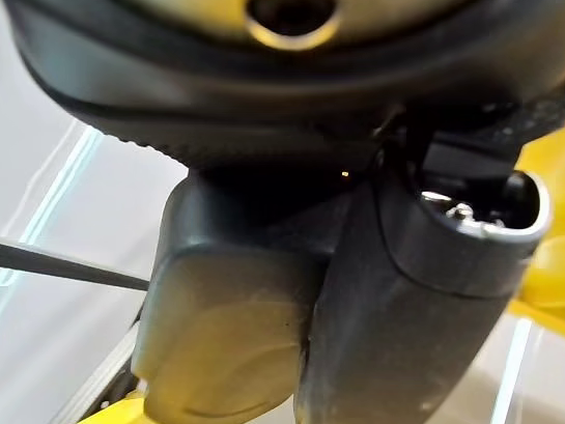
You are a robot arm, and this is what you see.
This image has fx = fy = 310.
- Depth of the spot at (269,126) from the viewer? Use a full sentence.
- Along the camera's viewing axis, the spot at (269,126) is 6.2 cm out.
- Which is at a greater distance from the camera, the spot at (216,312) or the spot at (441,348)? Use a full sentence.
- Of the pair the spot at (216,312) and the spot at (441,348), the one farther out is the spot at (216,312).
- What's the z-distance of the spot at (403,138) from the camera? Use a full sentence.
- The spot at (403,138) is at a depth of 6.2 cm.
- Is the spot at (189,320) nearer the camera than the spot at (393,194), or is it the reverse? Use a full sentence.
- Comparing the spot at (189,320) and the spot at (393,194), the smaller distance from the camera belongs to the spot at (393,194).
